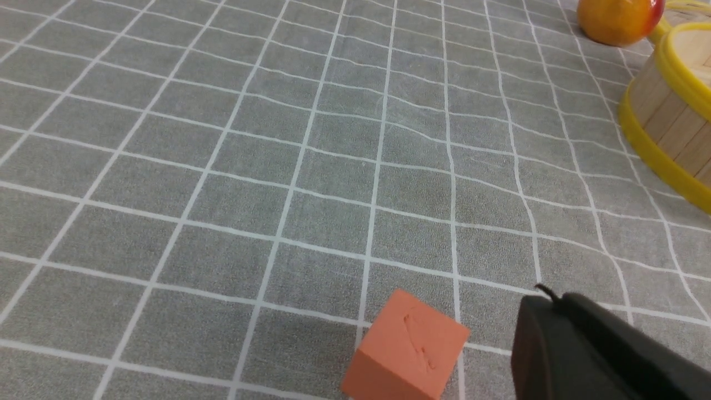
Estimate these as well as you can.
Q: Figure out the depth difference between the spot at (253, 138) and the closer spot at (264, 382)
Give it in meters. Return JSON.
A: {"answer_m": 0.105}
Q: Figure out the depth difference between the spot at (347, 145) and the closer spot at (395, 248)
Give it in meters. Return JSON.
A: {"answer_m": 0.054}
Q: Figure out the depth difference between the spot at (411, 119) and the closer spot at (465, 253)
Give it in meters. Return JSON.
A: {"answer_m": 0.081}
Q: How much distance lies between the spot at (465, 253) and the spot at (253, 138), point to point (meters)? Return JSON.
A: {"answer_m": 0.147}
